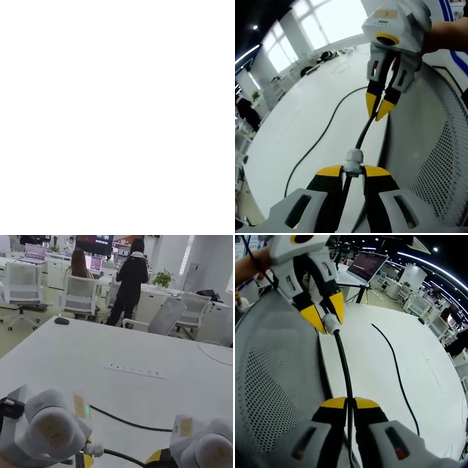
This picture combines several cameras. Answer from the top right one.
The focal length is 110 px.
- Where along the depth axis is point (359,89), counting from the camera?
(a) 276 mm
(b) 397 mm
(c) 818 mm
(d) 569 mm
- d
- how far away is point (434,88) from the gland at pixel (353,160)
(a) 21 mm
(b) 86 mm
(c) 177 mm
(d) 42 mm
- c
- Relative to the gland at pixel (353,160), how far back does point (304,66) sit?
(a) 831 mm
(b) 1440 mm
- b
